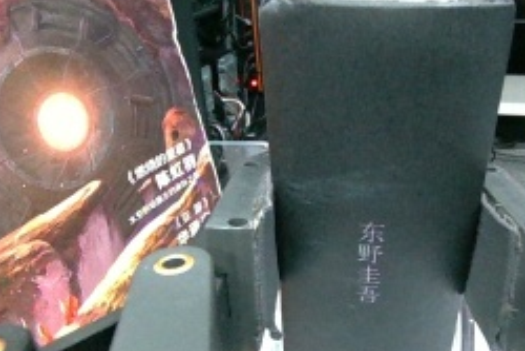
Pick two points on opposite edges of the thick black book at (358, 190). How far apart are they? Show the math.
Physical span ≈ 3.8 cm
Opposite edges: (276, 190), (481, 190)
Span in the image = 481 - 276 = 205 px
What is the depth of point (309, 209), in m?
0.086
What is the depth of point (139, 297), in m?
0.063
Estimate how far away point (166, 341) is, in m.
0.055
